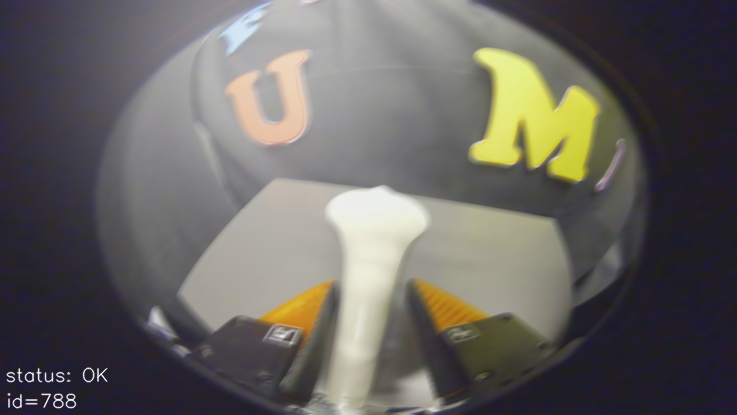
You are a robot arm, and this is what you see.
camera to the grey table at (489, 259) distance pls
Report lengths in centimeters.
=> 14.6 cm
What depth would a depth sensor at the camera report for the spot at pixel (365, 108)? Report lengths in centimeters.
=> 31.2 cm
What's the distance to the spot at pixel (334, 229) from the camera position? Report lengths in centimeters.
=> 18.6 cm
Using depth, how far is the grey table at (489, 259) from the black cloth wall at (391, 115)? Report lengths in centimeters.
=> 32.2 cm
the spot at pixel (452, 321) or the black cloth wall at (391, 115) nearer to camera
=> the spot at pixel (452, 321)
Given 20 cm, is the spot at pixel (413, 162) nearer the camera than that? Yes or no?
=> no
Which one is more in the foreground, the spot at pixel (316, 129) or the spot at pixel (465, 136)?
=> the spot at pixel (465, 136)
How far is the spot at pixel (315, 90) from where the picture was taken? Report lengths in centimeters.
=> 29.1 cm
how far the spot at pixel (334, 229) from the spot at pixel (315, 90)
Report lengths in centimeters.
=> 33.2 cm
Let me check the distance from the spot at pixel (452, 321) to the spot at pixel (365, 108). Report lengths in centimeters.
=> 38.3 cm
